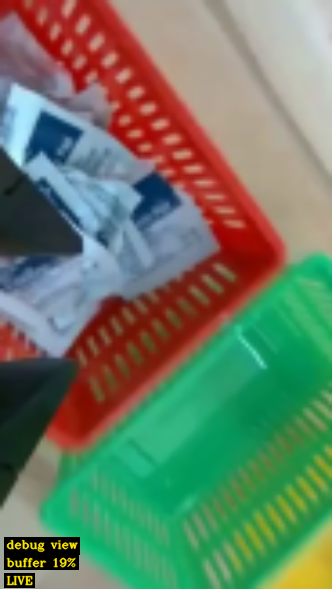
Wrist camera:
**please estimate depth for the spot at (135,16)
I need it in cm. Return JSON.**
{"estimate_cm": 19.5}

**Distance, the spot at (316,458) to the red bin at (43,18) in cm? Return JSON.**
{"estimate_cm": 23.5}

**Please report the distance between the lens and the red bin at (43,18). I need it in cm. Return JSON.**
{"estimate_cm": 17.0}

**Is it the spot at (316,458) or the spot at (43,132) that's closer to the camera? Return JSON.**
{"estimate": "spot at (43,132)"}

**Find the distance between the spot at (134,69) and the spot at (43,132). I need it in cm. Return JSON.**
{"estimate_cm": 3.7}

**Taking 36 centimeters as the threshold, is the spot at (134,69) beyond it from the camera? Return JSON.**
{"estimate": false}

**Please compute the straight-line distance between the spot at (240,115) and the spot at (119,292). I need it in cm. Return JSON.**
{"estimate_cm": 10.1}

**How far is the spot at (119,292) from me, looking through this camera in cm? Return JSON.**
{"estimate_cm": 21.6}

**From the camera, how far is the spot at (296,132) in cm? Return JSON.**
{"estimate_cm": 23.1}

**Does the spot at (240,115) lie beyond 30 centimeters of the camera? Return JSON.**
{"estimate": false}

